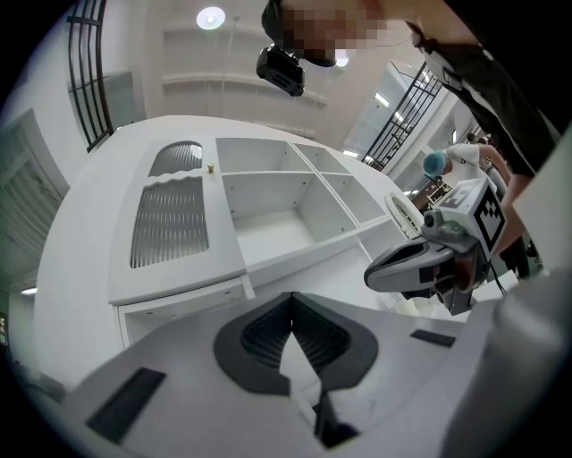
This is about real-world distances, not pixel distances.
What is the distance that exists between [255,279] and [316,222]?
407 millimetres

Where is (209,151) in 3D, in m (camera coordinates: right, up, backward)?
(-0.297, 0.286, -0.429)

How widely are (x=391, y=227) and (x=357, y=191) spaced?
0.880 ft

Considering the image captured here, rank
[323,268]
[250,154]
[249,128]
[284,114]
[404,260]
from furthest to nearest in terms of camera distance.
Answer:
[284,114] → [249,128] → [250,154] → [323,268] → [404,260]

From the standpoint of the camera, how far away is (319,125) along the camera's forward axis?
4.727 m

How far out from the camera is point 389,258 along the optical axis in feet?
0.499

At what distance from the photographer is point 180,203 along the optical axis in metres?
0.284

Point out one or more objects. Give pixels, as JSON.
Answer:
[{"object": "round ceiling lamp", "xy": [212, 16]}]

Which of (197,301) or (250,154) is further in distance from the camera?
(250,154)

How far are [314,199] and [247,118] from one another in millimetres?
4785

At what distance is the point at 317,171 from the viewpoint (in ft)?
1.944

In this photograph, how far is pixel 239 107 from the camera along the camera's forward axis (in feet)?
10.558

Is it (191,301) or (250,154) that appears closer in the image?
(191,301)

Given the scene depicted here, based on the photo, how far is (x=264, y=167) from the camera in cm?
80.4

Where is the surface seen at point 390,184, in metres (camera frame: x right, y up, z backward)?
(1.610, 0.668, -1.774)

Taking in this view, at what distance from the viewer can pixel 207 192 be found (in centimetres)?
32.3

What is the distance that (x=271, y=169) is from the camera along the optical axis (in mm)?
836

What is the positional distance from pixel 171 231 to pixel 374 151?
19.307ft
